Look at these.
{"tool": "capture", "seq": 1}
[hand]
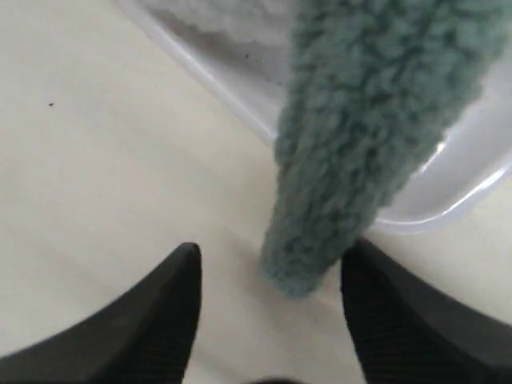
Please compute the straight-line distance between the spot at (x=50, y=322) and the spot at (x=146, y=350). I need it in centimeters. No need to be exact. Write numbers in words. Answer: fifteen centimetres
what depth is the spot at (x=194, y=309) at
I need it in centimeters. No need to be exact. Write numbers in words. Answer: eleven centimetres
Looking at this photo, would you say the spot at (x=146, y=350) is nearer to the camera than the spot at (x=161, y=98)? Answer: yep
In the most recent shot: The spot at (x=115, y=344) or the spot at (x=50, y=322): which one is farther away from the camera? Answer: the spot at (x=50, y=322)
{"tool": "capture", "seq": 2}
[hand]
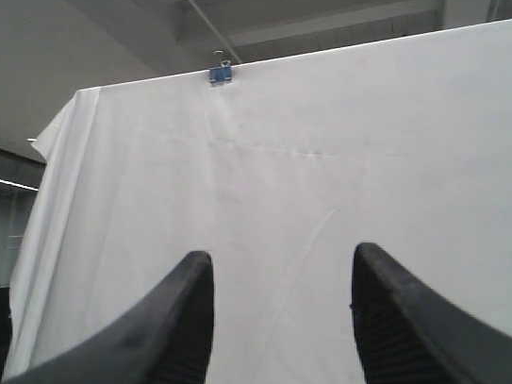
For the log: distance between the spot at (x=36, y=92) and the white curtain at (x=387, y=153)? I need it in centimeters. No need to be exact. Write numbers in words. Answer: four hundred ninety-six centimetres
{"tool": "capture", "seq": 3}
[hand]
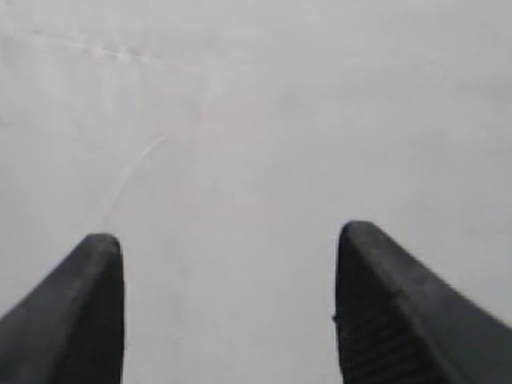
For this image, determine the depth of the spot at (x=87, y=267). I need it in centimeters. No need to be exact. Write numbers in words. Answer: ten centimetres
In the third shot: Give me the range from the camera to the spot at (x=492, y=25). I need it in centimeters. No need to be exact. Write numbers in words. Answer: eighty-eight centimetres
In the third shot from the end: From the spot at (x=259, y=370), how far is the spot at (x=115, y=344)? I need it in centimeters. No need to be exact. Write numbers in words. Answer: thirteen centimetres
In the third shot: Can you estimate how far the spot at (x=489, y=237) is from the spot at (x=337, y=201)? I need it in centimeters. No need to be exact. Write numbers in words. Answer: seventeen centimetres
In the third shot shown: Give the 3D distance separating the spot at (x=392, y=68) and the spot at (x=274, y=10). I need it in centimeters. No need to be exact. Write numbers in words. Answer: seventeen centimetres
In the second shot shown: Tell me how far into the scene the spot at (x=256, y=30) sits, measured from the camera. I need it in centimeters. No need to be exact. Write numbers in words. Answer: four hundred sixty-five centimetres
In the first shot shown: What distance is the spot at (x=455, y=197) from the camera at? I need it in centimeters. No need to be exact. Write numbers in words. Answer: sixteen centimetres
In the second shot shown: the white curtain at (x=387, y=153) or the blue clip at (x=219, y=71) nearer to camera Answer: the white curtain
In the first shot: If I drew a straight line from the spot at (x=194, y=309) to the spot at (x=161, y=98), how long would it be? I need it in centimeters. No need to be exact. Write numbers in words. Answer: ten centimetres
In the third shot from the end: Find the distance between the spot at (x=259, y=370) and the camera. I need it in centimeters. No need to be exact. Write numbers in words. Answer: eighteen centimetres
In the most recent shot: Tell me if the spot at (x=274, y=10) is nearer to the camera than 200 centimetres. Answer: yep
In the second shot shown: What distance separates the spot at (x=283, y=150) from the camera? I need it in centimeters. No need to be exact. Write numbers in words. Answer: ninety-six centimetres
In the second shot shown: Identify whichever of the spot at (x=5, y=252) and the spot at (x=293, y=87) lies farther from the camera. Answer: the spot at (x=5, y=252)
